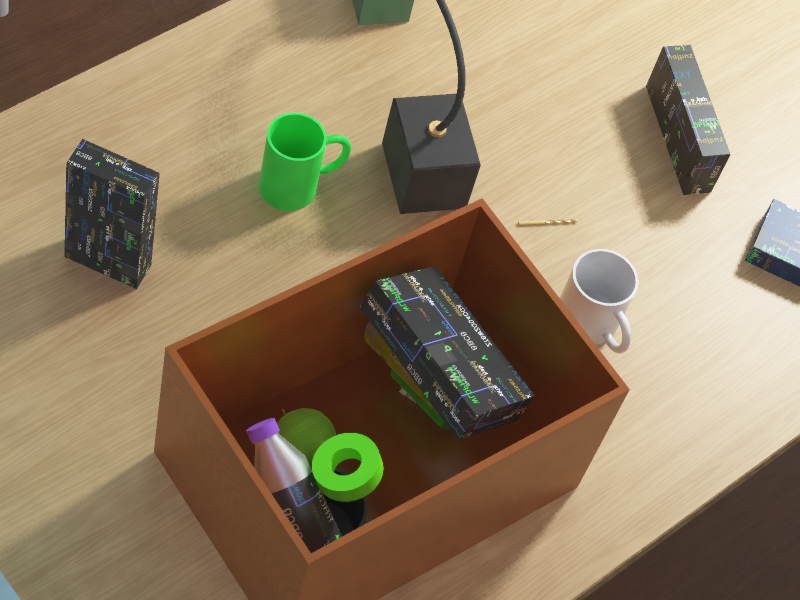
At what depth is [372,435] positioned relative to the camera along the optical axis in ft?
6.791

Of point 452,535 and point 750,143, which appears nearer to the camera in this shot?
point 452,535

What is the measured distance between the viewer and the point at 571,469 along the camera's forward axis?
200.7 centimetres

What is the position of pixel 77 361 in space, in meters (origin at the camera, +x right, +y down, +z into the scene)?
(-0.349, 0.067, 2.063)

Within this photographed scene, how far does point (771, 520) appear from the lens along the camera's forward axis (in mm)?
3018

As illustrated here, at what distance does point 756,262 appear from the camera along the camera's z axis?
227.0 cm

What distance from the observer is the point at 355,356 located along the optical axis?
211.5 cm

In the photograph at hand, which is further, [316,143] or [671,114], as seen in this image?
[671,114]

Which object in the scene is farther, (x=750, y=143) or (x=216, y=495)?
(x=750, y=143)

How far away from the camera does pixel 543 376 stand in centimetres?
202.4

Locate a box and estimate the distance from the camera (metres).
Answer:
(110,213), 2.022 metres

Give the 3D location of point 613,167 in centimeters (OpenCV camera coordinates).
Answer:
(26.0, -16.1, 232.2)

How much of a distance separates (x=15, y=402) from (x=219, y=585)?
0.978 ft

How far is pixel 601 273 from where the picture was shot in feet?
7.165

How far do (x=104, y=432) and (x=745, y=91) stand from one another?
94.2 cm

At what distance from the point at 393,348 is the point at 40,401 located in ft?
1.286

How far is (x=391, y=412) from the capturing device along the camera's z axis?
2089mm

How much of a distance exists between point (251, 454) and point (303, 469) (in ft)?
0.658
